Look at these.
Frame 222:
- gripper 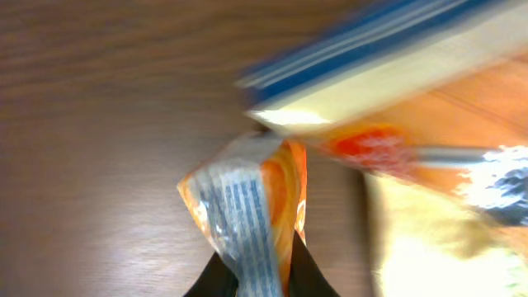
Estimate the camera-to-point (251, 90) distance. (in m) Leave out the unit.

0.117

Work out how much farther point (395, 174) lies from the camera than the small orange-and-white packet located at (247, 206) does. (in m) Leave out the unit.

0.038

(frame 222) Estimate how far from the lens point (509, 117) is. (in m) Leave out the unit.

0.089

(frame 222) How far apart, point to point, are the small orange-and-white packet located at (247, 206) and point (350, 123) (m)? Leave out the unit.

0.056

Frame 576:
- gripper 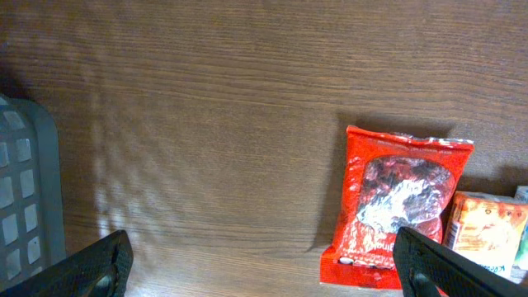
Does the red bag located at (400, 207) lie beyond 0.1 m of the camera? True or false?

True.

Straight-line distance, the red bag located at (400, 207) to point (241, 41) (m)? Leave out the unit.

0.221

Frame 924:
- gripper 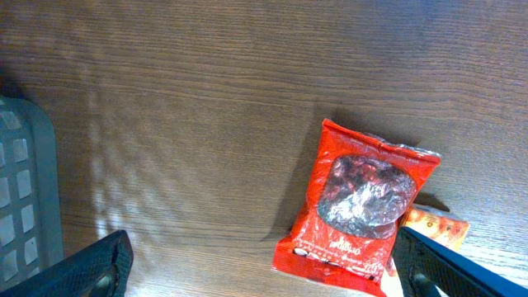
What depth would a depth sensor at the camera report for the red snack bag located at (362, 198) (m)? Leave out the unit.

0.248

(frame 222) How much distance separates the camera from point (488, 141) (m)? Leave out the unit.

0.091

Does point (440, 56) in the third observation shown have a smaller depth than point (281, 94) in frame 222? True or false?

False.

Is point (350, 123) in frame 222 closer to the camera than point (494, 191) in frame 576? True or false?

True.

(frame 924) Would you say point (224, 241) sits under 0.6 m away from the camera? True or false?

True.

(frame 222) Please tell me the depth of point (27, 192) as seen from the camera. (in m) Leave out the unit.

0.172

